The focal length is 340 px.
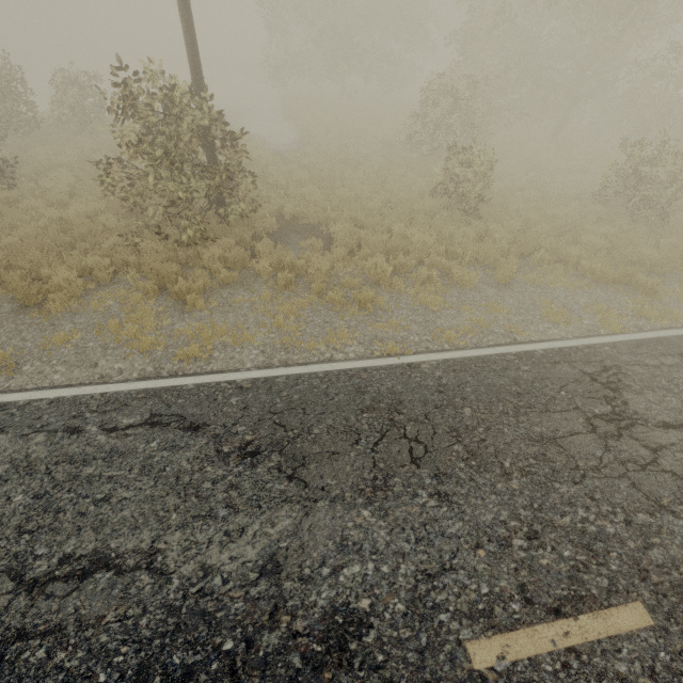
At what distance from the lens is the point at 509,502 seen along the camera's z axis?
12.7ft

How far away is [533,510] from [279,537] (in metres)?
2.80

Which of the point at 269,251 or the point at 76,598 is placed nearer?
the point at 76,598

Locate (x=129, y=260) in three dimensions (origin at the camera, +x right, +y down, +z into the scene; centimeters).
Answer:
(-483, -184, 778)

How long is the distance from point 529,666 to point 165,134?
33.0 feet

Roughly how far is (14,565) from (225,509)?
193 centimetres

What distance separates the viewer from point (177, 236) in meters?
9.04

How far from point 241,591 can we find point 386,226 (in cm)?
938

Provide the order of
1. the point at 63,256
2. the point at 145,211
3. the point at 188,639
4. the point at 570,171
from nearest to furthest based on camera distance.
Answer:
the point at 188,639
the point at 63,256
the point at 145,211
the point at 570,171

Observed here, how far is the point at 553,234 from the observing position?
1015cm

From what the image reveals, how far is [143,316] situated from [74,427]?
99.9 inches

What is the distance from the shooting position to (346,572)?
130 inches

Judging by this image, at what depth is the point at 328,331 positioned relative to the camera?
6371 millimetres

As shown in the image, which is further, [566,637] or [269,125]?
[269,125]

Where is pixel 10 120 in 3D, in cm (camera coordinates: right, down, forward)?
(-1405, -939, 1448)

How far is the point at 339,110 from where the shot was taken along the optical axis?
25125mm

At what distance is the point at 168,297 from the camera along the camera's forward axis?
7.04m

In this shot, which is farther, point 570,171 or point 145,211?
point 570,171

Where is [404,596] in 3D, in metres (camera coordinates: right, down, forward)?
(0.59, 2.36, 3.17)

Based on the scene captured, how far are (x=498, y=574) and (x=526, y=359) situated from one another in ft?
11.7

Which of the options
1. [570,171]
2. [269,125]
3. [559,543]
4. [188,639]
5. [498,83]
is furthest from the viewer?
[269,125]

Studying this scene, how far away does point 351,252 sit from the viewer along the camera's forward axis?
927 centimetres

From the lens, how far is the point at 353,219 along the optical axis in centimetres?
999
